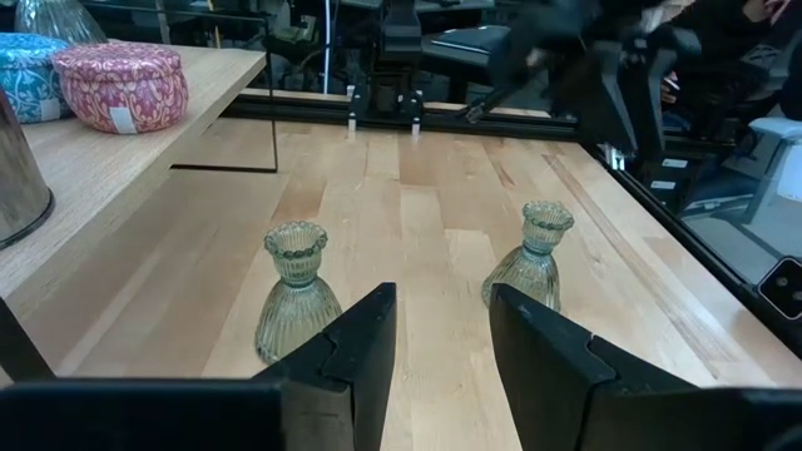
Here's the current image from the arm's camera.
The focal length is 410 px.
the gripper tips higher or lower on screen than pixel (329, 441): higher
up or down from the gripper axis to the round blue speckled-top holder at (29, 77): up
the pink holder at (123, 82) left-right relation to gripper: left
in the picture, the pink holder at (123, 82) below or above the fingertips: above
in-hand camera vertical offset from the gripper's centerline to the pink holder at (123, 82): 5.6 cm up
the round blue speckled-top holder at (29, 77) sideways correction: 21.9 cm to the left
